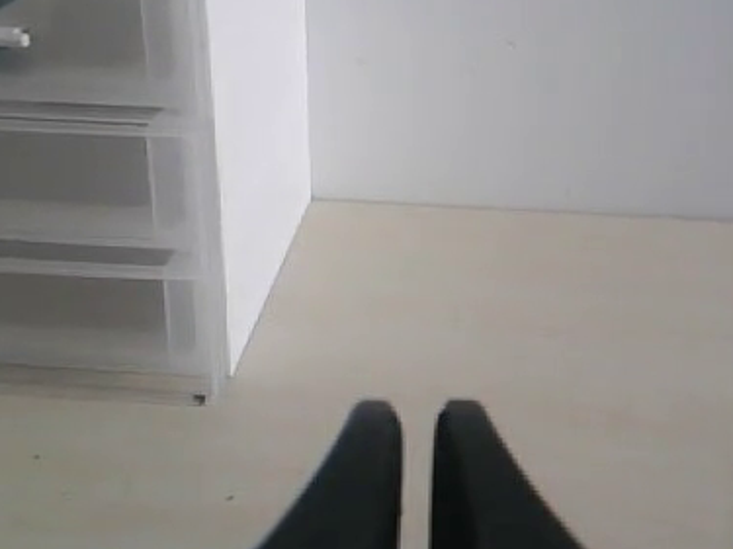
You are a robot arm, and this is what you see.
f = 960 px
farther from camera: pixel (x=282, y=184) or pixel (x=77, y=471)?
Pixel (x=282, y=184)
How much farther into the scene does pixel (x=651, y=4) lie than pixel (x=253, y=165)?
About 8.7cm
Which is further into the scene, pixel (x=229, y=51) or pixel (x=352, y=260)?
Pixel (x=352, y=260)
How far back from the lens is pixel (x=593, y=8)?
About 62.9cm
How far does pixel (x=282, y=184) sit from pixel (x=77, y=471)?
About 23.4cm
